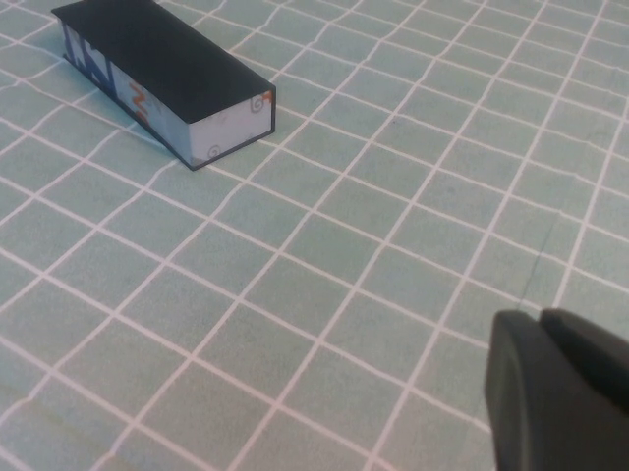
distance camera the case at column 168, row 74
39.3 centimeters
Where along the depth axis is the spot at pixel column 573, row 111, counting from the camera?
46.3 centimeters
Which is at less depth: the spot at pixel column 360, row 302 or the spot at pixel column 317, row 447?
The spot at pixel column 317, row 447
